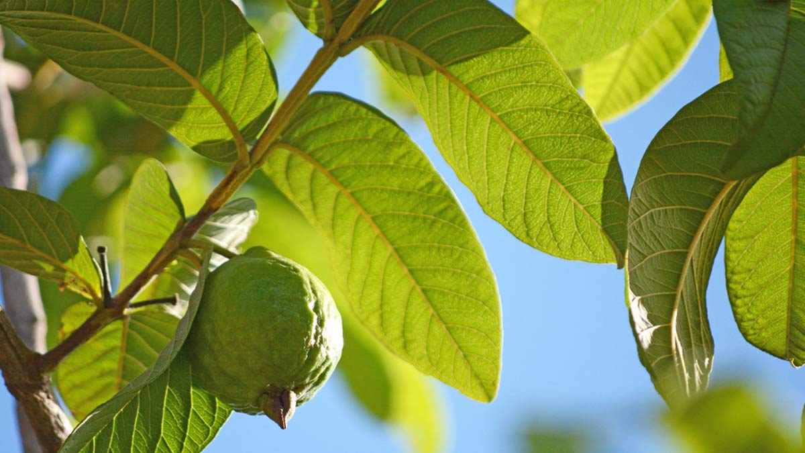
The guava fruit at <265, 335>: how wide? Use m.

The guava fruit at <265, 335>: about 0.053 meters.

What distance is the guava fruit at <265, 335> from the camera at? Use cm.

Looks like 43.1 centimeters.

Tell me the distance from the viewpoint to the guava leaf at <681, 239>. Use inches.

Roughly 17.5 inches from the viewpoint.

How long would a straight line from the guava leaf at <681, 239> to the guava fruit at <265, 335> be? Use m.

roughly 0.147 meters

